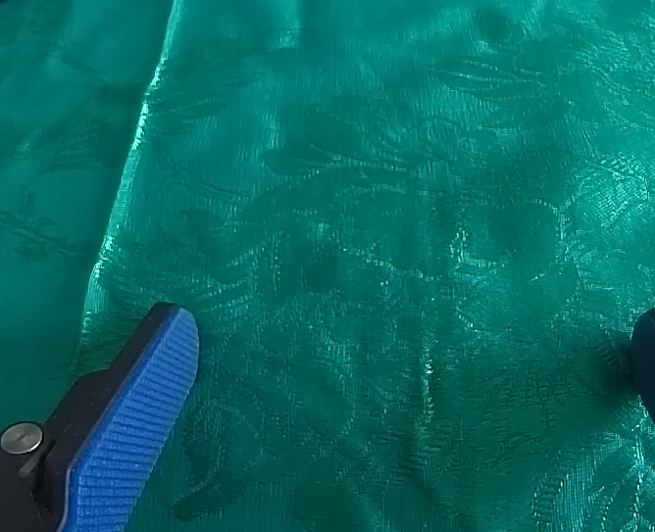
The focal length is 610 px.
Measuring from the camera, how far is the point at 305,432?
11.5 centimetres

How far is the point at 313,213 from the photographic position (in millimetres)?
137

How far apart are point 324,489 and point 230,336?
0.04 m

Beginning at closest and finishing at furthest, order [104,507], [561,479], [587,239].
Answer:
[104,507]
[561,479]
[587,239]

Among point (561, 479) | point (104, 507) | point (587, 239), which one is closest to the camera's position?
point (104, 507)

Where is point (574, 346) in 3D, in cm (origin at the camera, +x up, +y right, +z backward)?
(-1.8, 4.9, -11.5)

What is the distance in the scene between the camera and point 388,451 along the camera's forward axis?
111 mm

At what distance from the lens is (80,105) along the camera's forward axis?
0.534ft

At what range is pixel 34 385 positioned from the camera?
0.12 meters

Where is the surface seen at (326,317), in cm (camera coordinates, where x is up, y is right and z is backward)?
(-1.1, 0.0, -12.5)

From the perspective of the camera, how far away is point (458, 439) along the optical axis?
0.11 metres

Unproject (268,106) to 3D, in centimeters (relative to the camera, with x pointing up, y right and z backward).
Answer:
(4.1, -1.6, -15.3)

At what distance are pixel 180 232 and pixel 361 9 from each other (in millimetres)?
86

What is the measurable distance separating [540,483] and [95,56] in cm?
16.8

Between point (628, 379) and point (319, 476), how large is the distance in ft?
0.21

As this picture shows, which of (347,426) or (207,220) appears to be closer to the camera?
(347,426)

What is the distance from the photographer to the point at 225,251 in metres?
0.14

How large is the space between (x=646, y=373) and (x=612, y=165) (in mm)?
55

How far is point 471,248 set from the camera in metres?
0.13

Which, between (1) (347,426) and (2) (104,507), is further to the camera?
(1) (347,426)

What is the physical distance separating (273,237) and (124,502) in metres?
0.07

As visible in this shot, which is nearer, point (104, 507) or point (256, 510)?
point (104, 507)

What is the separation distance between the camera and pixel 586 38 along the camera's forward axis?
0.15 meters
